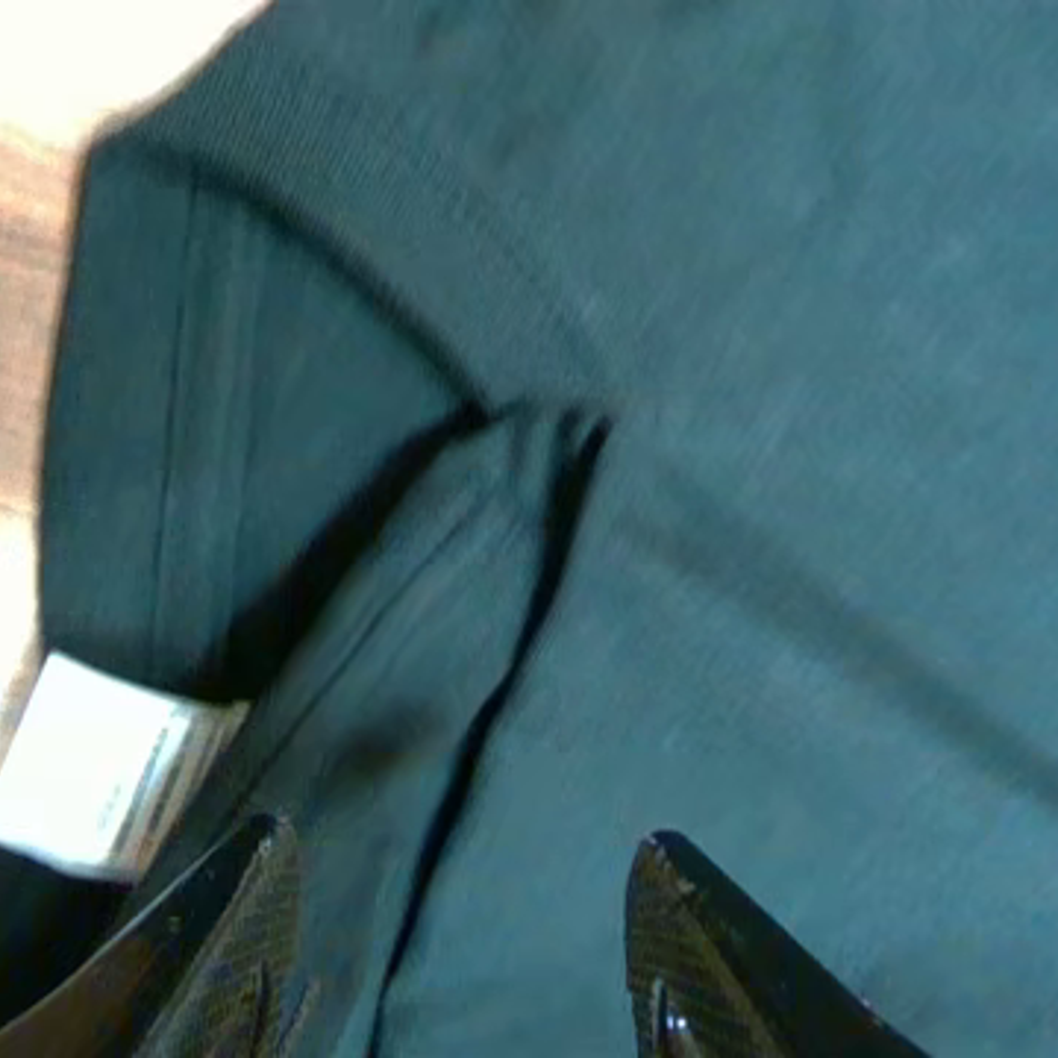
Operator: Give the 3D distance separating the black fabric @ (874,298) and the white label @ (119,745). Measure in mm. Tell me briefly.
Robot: Roughly 158 millimetres.
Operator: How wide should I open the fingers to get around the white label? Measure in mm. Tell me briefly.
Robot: It's about 28 millimetres across.
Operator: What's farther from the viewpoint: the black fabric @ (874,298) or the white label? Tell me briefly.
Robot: My answer is the black fabric.
